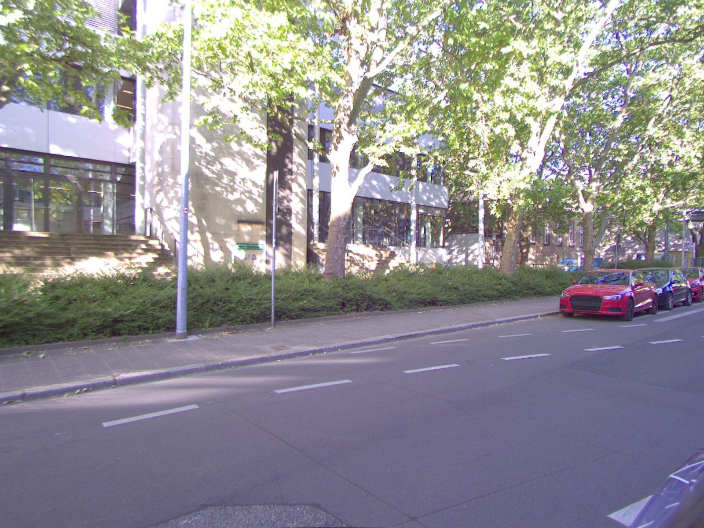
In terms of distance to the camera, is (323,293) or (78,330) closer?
(78,330)

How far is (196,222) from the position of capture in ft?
53.8

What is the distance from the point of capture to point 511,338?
9130 millimetres

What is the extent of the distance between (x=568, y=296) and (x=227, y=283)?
9740 mm

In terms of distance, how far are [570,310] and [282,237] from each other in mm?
11397

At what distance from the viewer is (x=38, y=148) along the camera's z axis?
1683cm

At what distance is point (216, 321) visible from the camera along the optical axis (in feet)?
28.4

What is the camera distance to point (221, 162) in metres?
17.0

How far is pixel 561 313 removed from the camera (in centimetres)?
1385

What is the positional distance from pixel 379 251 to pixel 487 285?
8.33m

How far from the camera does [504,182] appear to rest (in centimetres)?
1700

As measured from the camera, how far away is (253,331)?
8.71 metres

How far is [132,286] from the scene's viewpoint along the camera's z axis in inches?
340

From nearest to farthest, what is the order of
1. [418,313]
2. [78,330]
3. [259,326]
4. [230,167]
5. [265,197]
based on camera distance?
[78,330]
[259,326]
[418,313]
[230,167]
[265,197]

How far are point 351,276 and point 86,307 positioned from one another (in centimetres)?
633

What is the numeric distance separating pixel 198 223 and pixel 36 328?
1015 cm

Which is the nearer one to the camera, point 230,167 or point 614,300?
point 614,300

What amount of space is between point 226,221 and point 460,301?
9.40m

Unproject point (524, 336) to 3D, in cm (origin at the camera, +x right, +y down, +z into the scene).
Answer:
(360, 146, 931)

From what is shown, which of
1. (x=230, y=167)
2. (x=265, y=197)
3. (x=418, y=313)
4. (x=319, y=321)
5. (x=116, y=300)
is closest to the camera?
(x=116, y=300)

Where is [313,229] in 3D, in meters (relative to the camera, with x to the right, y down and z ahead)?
(-1.91, -1.62, 21.12)

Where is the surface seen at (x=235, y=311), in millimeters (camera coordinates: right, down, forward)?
(-2439, 958, 9003)
